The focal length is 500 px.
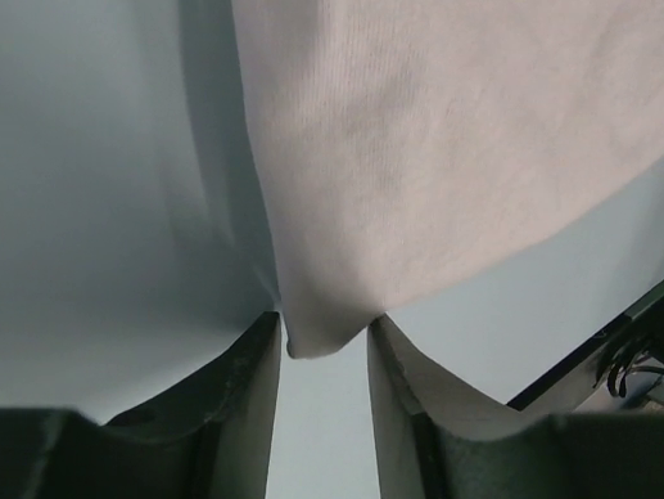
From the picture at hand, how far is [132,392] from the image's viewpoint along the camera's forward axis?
13.1 centimetres

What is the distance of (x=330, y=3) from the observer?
0.091m

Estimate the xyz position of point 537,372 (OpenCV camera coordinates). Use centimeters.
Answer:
(15.6, 9.3, 37.8)

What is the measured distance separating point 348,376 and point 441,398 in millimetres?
120

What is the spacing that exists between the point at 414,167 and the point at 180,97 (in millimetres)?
57

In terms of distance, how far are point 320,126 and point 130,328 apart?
2.57 inches

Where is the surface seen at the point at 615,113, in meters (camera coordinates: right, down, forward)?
(0.095, -0.046, 0.169)

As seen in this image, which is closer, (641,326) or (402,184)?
(402,184)

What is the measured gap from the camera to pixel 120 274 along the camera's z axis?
109 millimetres

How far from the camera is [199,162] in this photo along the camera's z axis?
10.7cm

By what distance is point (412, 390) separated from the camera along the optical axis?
0.087 metres

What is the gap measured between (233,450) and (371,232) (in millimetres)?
69

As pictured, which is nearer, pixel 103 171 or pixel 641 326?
pixel 103 171

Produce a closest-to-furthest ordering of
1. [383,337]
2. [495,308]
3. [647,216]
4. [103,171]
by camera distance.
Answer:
[103,171], [383,337], [495,308], [647,216]

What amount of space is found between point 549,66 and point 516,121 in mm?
17

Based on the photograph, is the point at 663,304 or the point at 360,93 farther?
the point at 663,304

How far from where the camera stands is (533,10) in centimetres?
12.4

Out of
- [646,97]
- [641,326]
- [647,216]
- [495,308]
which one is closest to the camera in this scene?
[646,97]

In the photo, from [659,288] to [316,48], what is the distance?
0.524m

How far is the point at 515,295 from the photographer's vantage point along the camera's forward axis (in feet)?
0.881

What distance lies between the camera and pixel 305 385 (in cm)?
18.4

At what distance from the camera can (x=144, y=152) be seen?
98 millimetres

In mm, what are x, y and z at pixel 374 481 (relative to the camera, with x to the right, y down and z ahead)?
(25, 136, 290)
